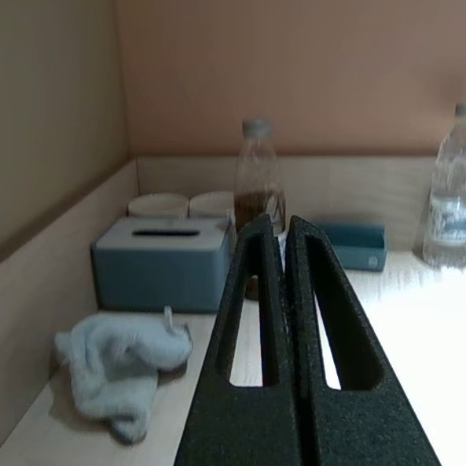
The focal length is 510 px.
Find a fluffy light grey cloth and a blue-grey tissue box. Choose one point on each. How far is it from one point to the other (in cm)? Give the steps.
Fluffy light grey cloth: at (119, 347), depth: about 48.1 cm
Blue-grey tissue box: at (160, 257), depth: about 60.4 cm
Offset in the image plane: about 8.7 cm
Depth offset = 60.4 - 48.1 = 12.3 cm
Straight-line distance = sqrt(offset in the image plane^2 + depth offset^2) = sqrt(8.7^2 + 12.3^2) = 15.1 cm
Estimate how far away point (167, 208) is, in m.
0.732
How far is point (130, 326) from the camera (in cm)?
48.9
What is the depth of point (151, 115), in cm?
76.4
